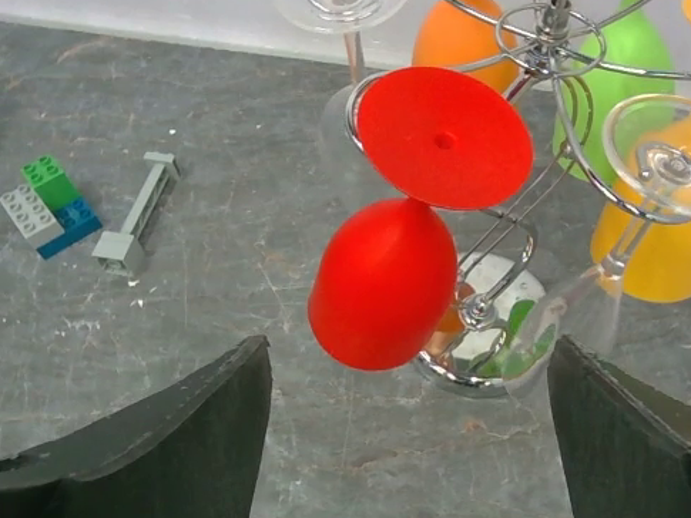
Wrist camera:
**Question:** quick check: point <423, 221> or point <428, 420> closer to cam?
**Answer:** Point <423, 221>

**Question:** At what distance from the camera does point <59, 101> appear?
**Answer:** 77.6 cm

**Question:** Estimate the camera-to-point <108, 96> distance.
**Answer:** 77.7 cm

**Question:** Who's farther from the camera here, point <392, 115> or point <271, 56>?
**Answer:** Point <271, 56>

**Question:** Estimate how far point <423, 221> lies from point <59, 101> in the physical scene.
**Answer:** 62.2 cm

